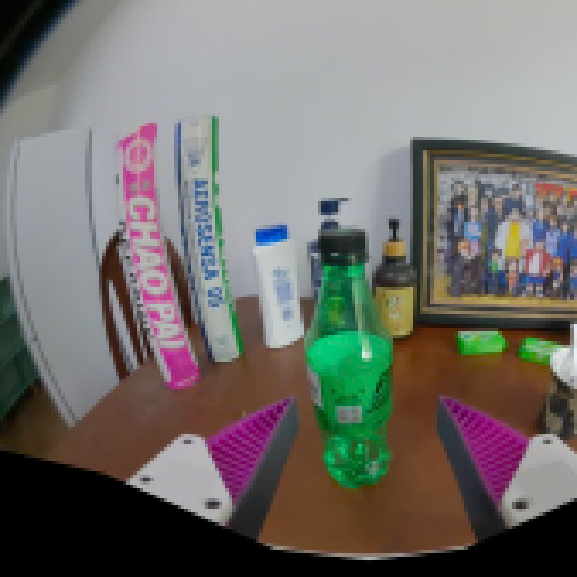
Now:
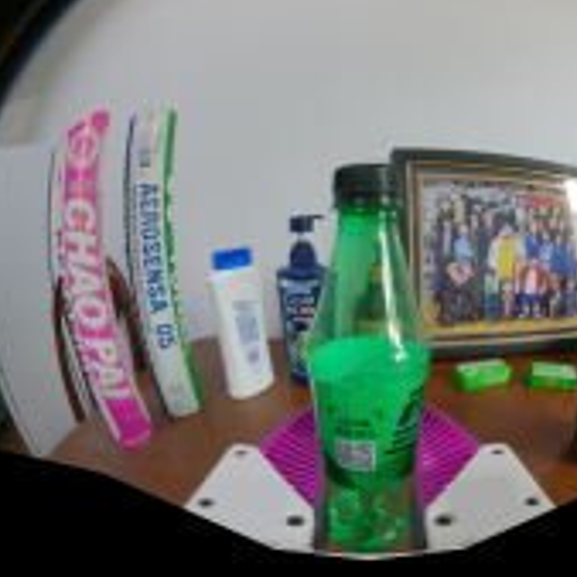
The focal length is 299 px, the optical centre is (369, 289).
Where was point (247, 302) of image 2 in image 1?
[283, 270]
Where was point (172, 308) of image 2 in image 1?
[221, 275]
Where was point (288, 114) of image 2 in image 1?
[320, 102]
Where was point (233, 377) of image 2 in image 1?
[270, 330]
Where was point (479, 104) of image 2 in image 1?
[497, 93]
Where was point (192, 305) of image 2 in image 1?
[238, 270]
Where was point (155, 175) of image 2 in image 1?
[204, 172]
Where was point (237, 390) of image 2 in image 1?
[272, 341]
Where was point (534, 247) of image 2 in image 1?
[540, 232]
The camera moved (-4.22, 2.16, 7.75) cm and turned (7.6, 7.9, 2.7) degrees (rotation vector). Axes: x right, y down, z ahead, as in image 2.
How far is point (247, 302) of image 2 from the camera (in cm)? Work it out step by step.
Same point in image 1: (283, 270)
Lens distortion: too large to triangulate
Depth by eye ≈ 36.9 cm
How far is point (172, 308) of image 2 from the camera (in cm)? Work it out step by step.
Same point in image 1: (221, 275)
Lens distortion: too large to triangulate
Depth by eye ≈ 30.1 cm
